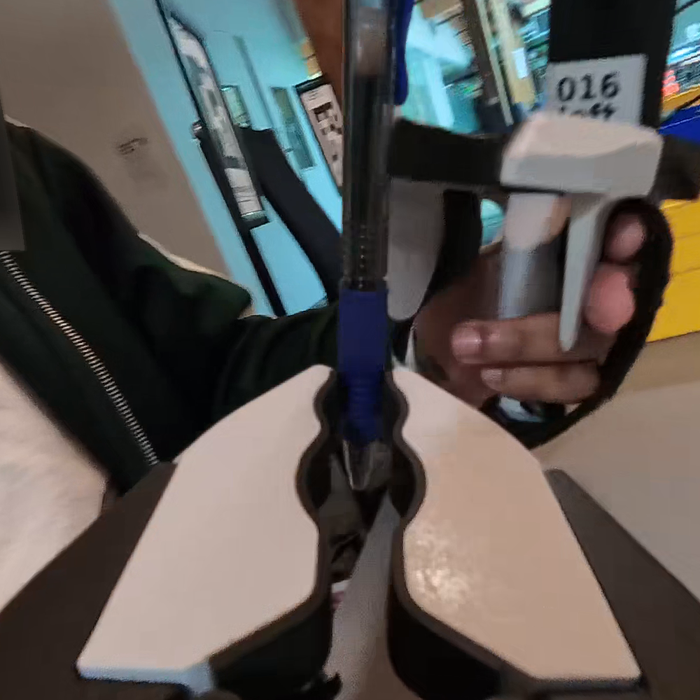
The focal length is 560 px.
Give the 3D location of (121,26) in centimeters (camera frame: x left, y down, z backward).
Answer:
(144.6, -202.8, -388.3)

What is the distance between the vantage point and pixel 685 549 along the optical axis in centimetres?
23.8

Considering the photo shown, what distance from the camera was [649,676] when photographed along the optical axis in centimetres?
6.0

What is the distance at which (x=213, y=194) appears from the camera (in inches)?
171.97

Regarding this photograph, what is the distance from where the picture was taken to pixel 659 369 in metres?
0.397

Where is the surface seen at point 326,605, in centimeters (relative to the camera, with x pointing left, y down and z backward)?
(0.3, 3.4, -7.1)

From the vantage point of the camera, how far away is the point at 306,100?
5.490ft

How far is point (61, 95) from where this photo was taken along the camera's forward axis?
4.045m

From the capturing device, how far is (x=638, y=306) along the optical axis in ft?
0.587

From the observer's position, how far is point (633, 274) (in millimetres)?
174

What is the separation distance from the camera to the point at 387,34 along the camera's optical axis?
4.12 inches

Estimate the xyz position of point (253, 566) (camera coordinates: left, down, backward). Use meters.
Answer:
(0.013, 0.030, -0.075)
